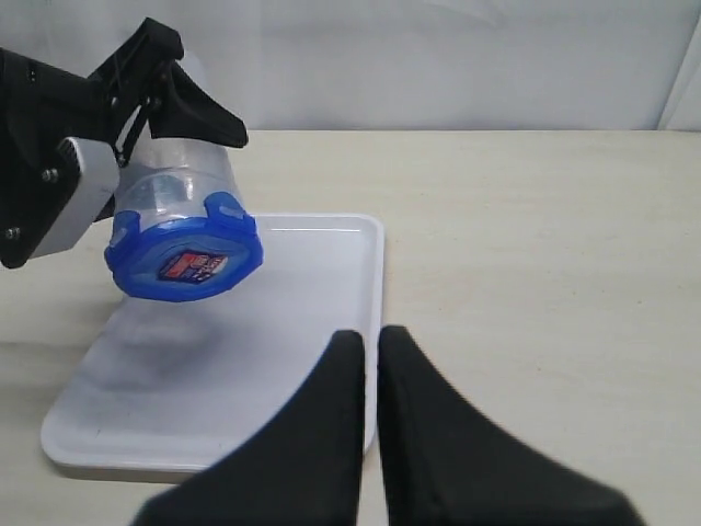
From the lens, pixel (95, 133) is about 27.2cm away.
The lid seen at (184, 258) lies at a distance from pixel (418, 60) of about 46.5cm.
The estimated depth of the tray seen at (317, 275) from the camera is 45.6cm.
